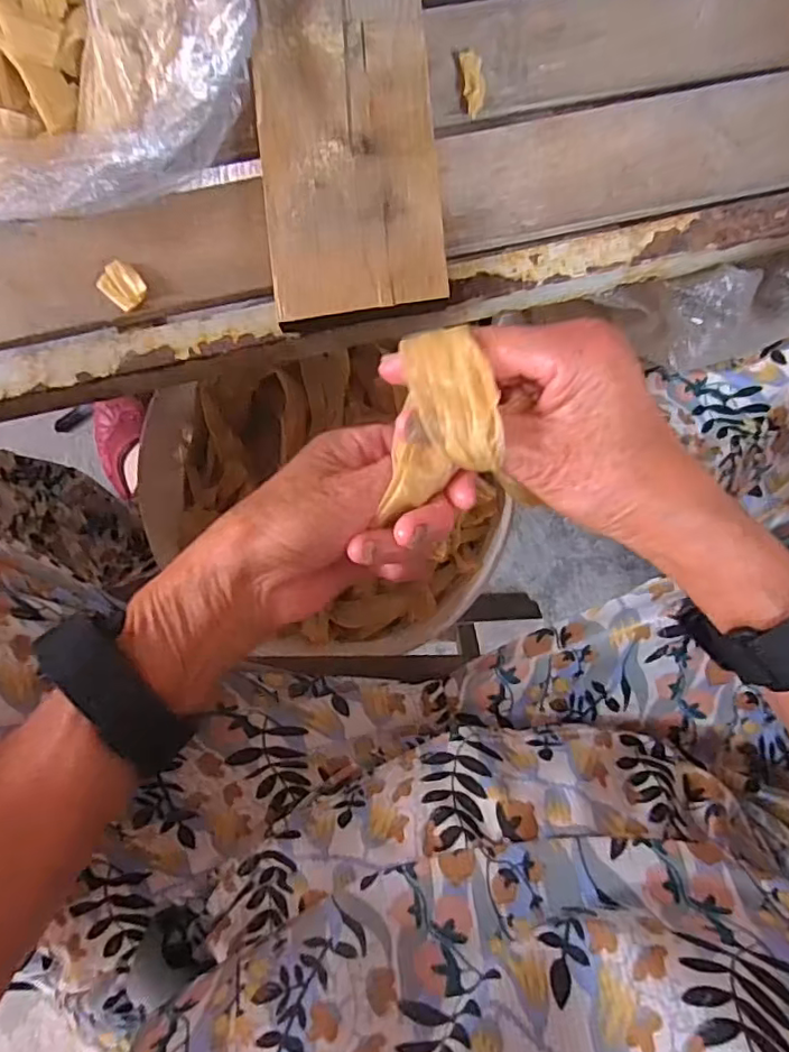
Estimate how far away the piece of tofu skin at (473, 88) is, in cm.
33.0
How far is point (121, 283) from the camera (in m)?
0.318
